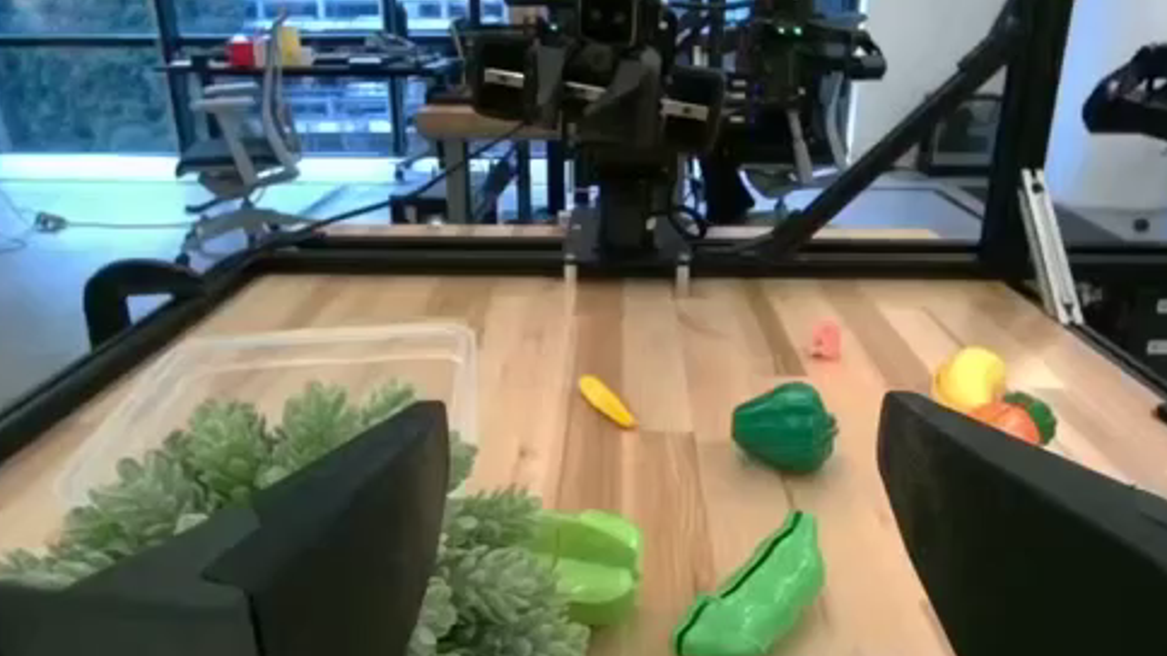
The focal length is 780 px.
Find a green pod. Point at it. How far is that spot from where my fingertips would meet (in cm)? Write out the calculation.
Where the fingertips would meet: pixel (661, 431), depth ~ 11.0 cm
Green pod: pixel (739, 621), depth ~ 29.7 cm
Ahead = object depth - fingertip depth = 29.7 - 11.0 = 18.7 cm
Right of the fingertips ~ 4.7 cm
Down from the fingertips ~ 10.5 cm
Straight-line distance = sqrt(ahead**2 + right**2 + down**2) = sqrt(18.7**2 + 4.7**2 + 10.5**2) = 22.0 cm
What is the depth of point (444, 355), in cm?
59.2
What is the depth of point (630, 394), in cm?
53.1
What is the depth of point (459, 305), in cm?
69.4
